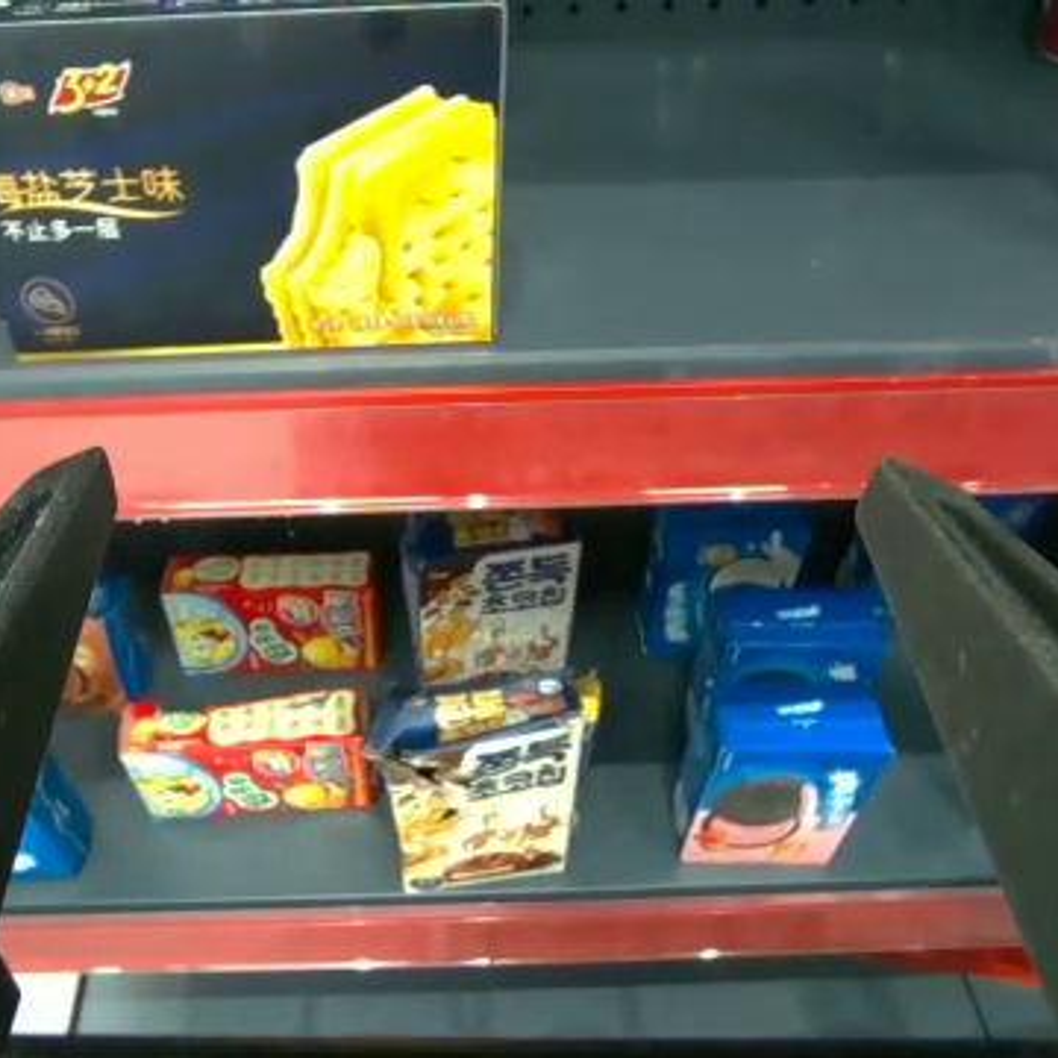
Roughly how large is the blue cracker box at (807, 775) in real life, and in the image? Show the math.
True span ≈ 11.2 cm
Endpoints: (680, 775), (877, 775)
Span in pixels = 877 - 680 = 197 px
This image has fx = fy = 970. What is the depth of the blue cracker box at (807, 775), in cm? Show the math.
Depth = focal length * true span / span in pixels = 970 * 11.2 / 197 = 55.1 cm
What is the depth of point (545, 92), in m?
0.450
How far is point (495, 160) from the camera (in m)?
0.300
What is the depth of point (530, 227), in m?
0.377
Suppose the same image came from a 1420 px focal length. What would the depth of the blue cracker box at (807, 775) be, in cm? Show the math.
Depth = focal length * true span / span in pixels = 1420 * 11.2 / 197 = 80.7 cm
